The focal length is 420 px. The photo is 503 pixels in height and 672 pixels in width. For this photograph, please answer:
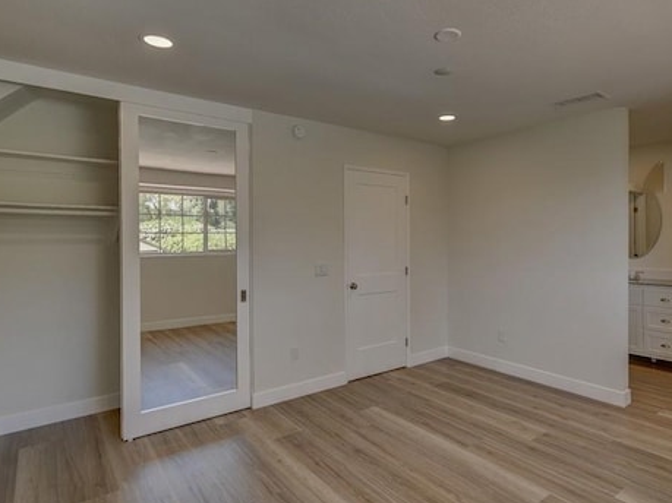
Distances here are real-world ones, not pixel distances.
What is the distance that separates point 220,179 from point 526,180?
297 centimetres

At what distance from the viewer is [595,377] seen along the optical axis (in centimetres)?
357

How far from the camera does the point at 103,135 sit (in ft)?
12.4

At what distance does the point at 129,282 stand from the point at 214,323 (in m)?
0.76

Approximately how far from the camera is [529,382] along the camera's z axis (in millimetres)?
4075

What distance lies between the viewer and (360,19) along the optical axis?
83.3 inches

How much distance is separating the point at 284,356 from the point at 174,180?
1.77 metres

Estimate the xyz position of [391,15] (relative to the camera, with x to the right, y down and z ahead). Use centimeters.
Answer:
(28, -117, 205)

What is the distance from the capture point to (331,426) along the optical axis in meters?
3.30

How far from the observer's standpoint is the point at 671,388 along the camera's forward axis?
3.69m

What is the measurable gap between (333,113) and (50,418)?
11.1 feet

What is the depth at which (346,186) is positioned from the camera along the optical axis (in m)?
4.27

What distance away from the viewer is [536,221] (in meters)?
4.05

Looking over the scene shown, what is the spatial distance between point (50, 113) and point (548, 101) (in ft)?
13.2

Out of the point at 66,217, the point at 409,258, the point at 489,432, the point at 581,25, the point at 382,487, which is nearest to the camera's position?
the point at 581,25

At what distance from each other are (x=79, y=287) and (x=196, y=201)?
4.03 feet

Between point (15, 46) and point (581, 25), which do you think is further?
point (15, 46)

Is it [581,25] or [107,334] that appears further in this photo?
[107,334]

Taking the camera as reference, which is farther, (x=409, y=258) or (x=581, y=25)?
(x=409, y=258)

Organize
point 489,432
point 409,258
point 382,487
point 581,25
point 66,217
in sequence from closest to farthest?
point 581,25
point 382,487
point 489,432
point 66,217
point 409,258

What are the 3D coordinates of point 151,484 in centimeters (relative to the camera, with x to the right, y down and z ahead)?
(-108, 140, 264)

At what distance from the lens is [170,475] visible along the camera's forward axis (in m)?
2.72

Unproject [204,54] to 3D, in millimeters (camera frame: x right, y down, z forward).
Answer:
(-783, -1192, 2632)
